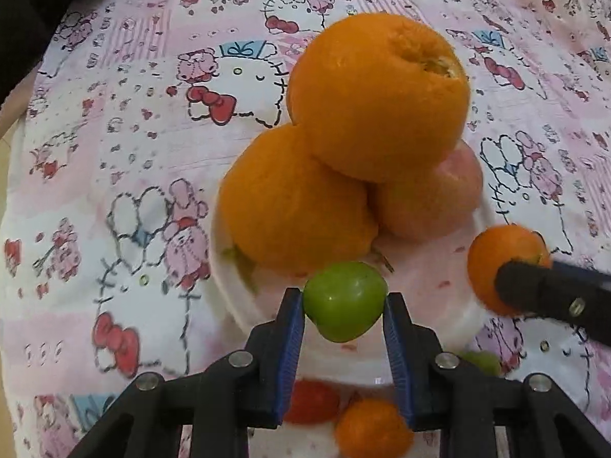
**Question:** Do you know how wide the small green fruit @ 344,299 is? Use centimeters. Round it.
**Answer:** 3 cm.

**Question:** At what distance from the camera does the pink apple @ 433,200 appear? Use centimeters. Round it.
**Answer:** 17 cm.

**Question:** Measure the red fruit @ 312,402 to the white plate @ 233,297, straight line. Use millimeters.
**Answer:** 73 mm.

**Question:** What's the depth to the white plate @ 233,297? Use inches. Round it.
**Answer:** 7 in.

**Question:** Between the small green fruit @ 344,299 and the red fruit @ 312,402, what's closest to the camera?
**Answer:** The small green fruit.

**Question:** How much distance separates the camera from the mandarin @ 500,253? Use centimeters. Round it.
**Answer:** 12 cm.

